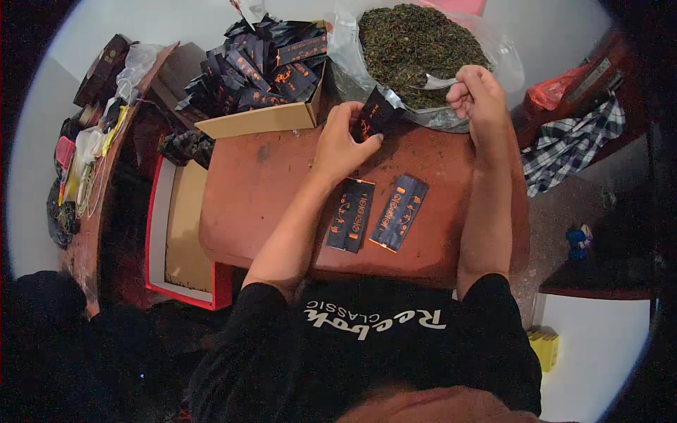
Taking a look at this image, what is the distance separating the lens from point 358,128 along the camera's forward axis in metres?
0.34

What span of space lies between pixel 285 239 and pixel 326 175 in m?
0.12

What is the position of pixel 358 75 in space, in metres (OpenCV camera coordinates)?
(0.032, -0.228, 0.315)

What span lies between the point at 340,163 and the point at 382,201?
120mm

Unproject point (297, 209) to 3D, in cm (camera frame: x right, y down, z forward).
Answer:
(-6.5, -0.1, 32.9)

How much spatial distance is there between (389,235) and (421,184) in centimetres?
10.7

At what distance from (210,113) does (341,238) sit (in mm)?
363

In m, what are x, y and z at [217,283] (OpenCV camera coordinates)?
(-0.315, 0.189, 0.475)

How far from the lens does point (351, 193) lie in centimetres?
39.2

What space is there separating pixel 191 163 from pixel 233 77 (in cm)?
46.4

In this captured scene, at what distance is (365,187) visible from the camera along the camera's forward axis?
0.39 meters

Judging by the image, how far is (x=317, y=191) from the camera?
31.9 cm

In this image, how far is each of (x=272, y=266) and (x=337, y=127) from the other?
0.23 m

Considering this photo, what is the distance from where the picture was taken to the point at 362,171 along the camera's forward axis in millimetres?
400

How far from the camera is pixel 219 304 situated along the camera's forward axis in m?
0.45

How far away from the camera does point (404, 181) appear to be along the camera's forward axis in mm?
374

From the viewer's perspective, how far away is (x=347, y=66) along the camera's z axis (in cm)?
30.8

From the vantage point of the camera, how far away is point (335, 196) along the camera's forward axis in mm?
393
